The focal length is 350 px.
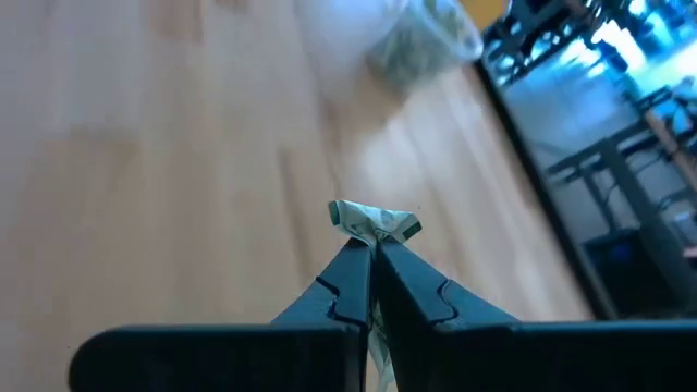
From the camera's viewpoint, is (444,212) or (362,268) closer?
(362,268)

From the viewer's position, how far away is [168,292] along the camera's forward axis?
17.6 centimetres

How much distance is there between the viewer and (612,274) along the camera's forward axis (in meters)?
2.294

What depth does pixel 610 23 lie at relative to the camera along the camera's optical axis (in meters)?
3.145

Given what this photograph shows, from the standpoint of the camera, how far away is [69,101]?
7.39 inches

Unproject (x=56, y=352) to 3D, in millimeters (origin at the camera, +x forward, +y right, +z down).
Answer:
(142, -117, 64)

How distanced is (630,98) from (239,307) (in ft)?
12.189

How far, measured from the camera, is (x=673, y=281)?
2.121m

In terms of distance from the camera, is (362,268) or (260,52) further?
(260,52)

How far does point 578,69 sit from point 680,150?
108.0 centimetres

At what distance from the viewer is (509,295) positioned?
1.158 ft

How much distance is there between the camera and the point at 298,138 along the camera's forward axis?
0.277 meters

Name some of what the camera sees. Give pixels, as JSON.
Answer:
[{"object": "crumpled Stevia sachet", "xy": [375, 221]}]

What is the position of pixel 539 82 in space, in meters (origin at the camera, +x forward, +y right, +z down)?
(3.446, 1.891, -1.097)

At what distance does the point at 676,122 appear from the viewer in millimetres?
2720

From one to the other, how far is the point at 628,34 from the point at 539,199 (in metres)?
3.631

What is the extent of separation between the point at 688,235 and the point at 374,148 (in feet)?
10.620

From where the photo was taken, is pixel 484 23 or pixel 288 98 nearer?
pixel 288 98
